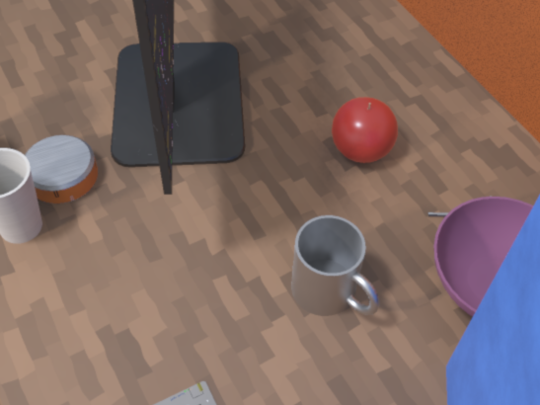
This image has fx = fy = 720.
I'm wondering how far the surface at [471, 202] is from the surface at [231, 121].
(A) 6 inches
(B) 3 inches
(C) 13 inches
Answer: (C) 13 inches
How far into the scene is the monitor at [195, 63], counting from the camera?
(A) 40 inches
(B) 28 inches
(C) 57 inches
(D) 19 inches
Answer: (A) 40 inches
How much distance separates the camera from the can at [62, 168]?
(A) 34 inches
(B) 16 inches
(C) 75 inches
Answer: (A) 34 inches
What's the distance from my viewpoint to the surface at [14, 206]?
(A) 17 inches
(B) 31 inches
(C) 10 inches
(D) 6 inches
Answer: (B) 31 inches
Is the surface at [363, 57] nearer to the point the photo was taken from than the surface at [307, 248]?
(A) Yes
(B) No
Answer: (B) No
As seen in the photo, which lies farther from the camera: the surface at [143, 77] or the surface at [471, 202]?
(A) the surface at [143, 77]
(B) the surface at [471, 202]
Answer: (A) the surface at [143, 77]
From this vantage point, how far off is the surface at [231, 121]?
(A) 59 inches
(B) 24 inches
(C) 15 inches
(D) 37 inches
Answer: (D) 37 inches
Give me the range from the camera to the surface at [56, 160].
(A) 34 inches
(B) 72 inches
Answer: (A) 34 inches
